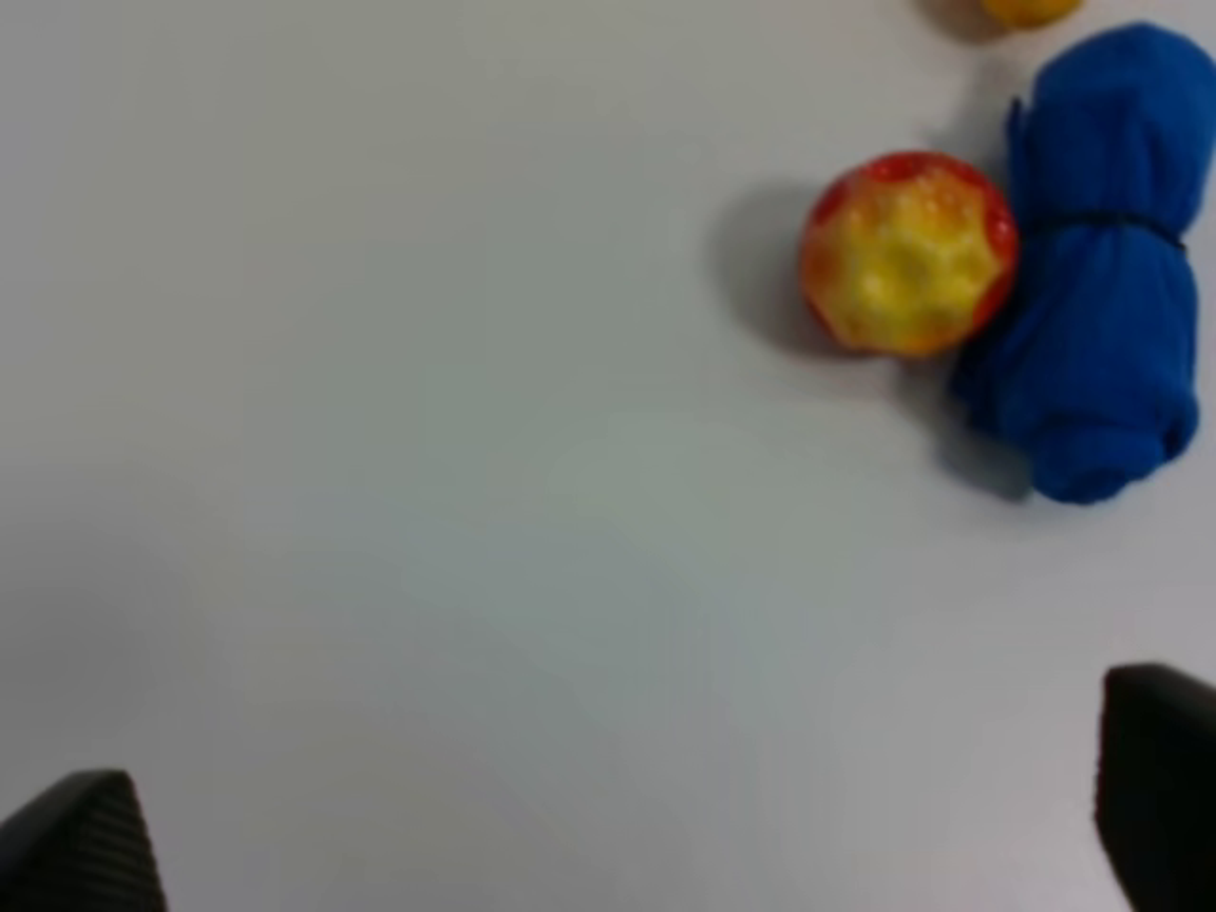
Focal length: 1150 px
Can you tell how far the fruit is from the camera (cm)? ~35.8 centimetres
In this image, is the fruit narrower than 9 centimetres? yep
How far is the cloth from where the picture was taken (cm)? ~36.5 centimetres
